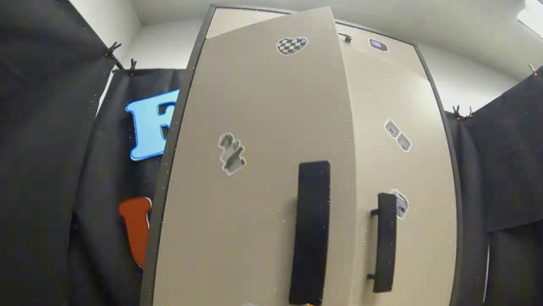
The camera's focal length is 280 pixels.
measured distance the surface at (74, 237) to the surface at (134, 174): 37.7 centimetres.
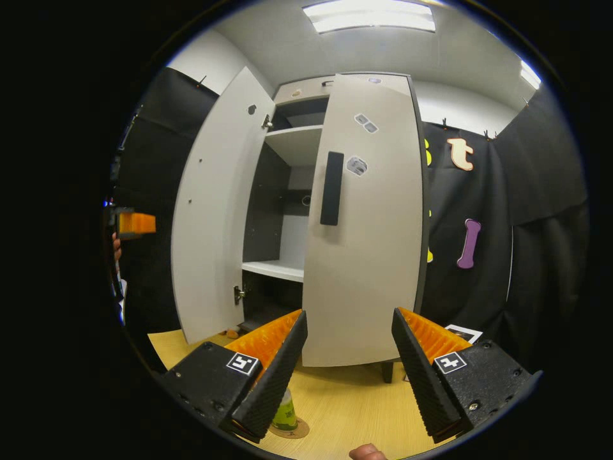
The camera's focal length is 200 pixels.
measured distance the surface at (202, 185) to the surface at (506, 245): 133.9 centimetres.
